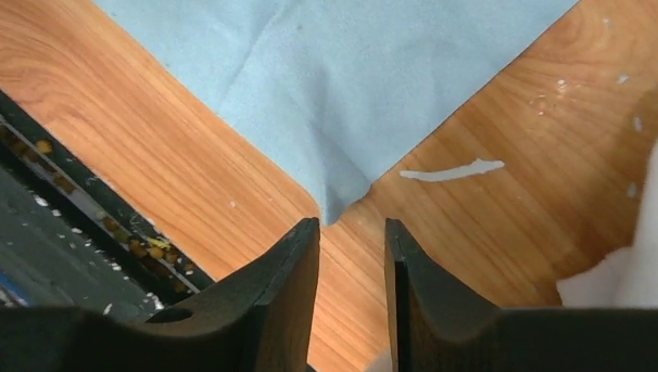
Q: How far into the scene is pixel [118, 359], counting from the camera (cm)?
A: 4.1 centimeters
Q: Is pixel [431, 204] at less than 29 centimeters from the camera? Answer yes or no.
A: yes
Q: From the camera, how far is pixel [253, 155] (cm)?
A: 17.5 centimeters
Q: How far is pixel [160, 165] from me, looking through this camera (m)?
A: 0.192 meters
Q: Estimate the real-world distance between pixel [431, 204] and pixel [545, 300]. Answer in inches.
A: 2.1 inches
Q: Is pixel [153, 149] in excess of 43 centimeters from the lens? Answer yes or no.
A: no
